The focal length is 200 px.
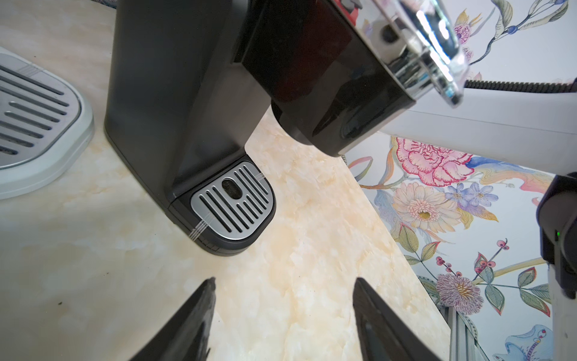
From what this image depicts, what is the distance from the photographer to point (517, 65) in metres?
0.364

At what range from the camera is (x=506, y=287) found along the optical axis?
0.417m

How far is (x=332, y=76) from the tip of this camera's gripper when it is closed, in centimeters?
10.1

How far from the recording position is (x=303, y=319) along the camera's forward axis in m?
0.233

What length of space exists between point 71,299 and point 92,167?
10.0cm

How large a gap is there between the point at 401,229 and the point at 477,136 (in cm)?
40.5

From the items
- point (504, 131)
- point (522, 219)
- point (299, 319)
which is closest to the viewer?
point (504, 131)

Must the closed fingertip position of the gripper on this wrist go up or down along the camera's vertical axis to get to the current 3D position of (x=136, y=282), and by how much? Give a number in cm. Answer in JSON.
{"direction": "down", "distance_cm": 2.9}

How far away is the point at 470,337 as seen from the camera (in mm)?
458

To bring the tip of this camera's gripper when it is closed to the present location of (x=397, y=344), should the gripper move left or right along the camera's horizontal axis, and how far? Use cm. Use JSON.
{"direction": "right", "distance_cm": 3.3}

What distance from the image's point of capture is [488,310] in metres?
0.442

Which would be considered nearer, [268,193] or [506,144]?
[506,144]

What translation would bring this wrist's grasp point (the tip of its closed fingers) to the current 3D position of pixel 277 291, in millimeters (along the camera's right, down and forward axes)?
(-10, 73, 135)

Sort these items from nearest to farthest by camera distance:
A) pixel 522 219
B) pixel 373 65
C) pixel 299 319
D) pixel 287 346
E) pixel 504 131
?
1. pixel 373 65
2. pixel 504 131
3. pixel 287 346
4. pixel 299 319
5. pixel 522 219

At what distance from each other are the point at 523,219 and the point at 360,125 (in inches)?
20.05

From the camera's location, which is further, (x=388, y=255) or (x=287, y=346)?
(x=388, y=255)

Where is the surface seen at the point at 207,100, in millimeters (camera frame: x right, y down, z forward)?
(-50, -45, 130)

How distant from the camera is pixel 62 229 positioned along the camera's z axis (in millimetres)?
151

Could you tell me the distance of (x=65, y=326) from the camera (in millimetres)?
130

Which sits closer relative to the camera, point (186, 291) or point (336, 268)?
point (186, 291)

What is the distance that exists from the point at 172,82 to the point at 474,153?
26.3 cm

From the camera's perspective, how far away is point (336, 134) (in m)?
0.121

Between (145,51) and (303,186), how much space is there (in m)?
0.274

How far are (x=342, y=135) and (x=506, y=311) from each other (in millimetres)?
599

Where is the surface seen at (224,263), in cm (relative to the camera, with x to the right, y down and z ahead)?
(-6.4, 8.5, 21.1)

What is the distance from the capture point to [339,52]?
3.79 inches

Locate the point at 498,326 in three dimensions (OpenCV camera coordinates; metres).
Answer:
(0.458, 0.303, 0.434)
